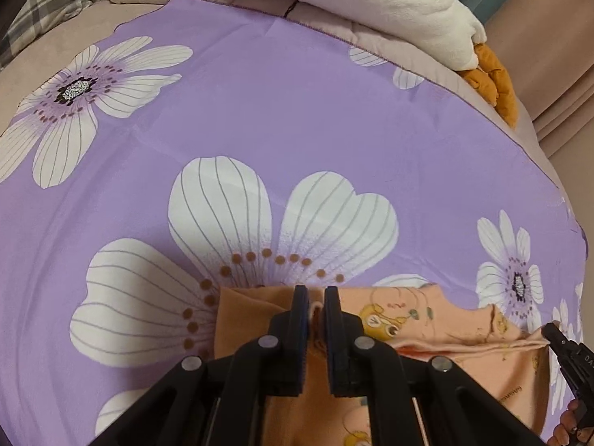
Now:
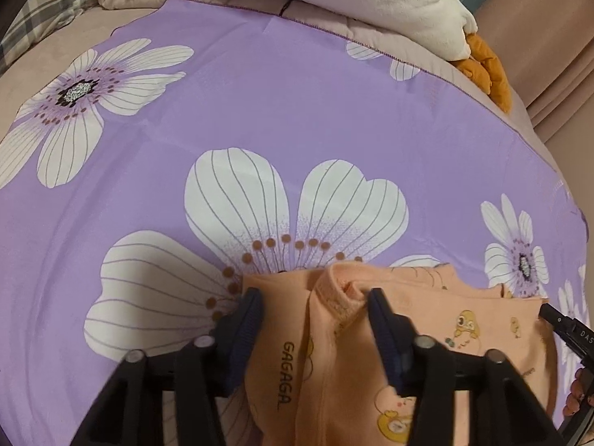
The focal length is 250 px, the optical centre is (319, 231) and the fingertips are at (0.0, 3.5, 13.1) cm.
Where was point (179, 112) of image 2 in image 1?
[170, 117]
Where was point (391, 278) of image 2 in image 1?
[372, 298]
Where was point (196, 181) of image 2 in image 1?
[181, 190]
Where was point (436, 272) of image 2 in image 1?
[421, 293]
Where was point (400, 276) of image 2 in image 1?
[382, 296]
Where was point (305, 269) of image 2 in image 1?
[283, 285]
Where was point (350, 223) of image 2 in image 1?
[334, 239]
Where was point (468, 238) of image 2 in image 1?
[461, 256]
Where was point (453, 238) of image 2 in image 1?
[444, 256]
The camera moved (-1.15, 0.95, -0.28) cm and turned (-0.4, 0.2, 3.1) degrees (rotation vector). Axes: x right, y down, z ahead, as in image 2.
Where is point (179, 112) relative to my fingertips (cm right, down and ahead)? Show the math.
In image 1: (170, 117)
Lens distortion: too large to triangulate
Estimated depth ≈ 15.9 cm
Right of the camera ≈ -11.2 cm
Down from the camera ≈ -9.5 cm
Offset = (right, down, depth) − fingertips = (-11.2, -9.5, 15.9) − (0.0, 3.5, 13.1) = (-11.2, -13.0, 2.8) cm
Would closing now pinch that exact spot? no
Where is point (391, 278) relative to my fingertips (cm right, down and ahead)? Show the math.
In image 1: (372, 298)
Lens distortion: small
With the camera's turn undone = (372, 298) rotated by (0.4, -0.2, -3.1) degrees = (374, 293)
Shift in x = 374 − 391 = -17 px
Pixels from centre = 374 − 319 = 55 px
Depth = (focal length × move right − pixels from centre × move ahead) / shift = (250 × (-1.15) − 55 × (-0.28)) / (-17) = (-287.5 − (-15.4)) / (-17) = -272.1 / (-17) = 16.0 cm
Right of the camera ≈ 4.8 cm
Down from the camera ≈ 3.2 cm
Offset = (right, down, depth) − fingertips = (4.8, 3.2, 16.0) − (0.0, 3.5, 13.1) = (4.8, -0.3, 2.9) cm
Would closing now pinch that exact spot? no
